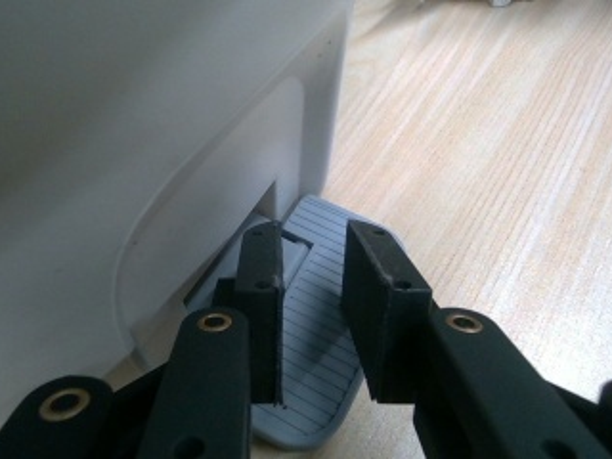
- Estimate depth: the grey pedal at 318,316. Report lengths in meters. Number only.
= 0.096
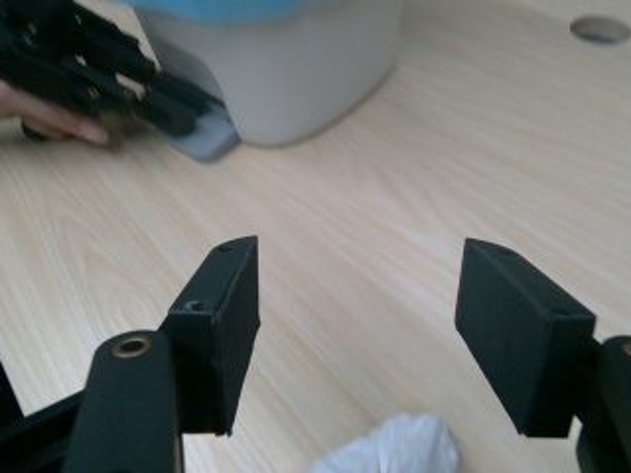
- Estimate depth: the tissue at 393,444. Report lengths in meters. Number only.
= 0.193
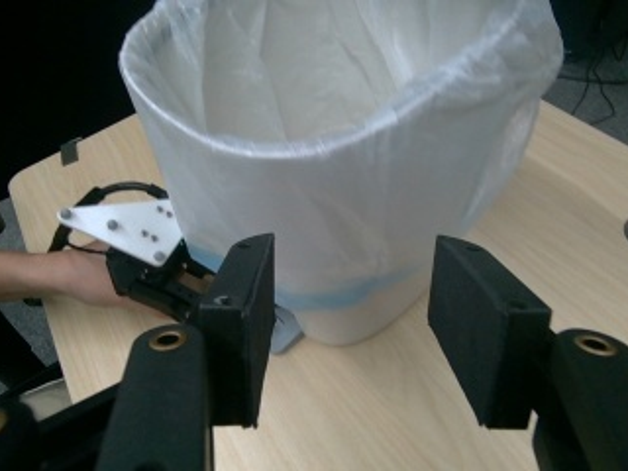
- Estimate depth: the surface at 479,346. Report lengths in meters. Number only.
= 0.078
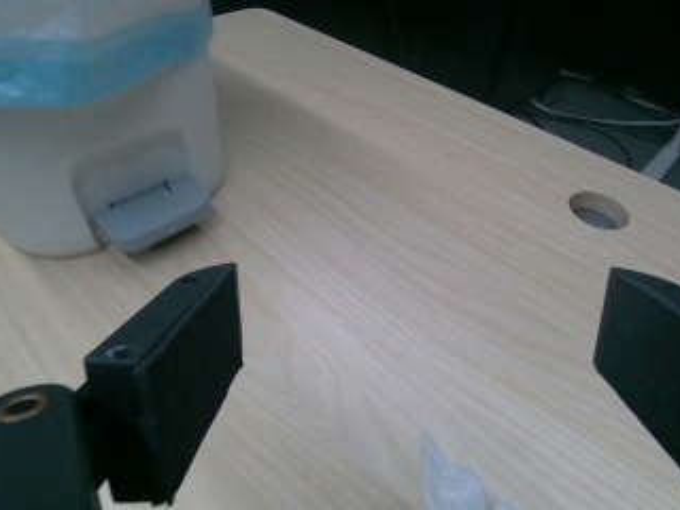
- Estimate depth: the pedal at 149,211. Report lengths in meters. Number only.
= 0.303
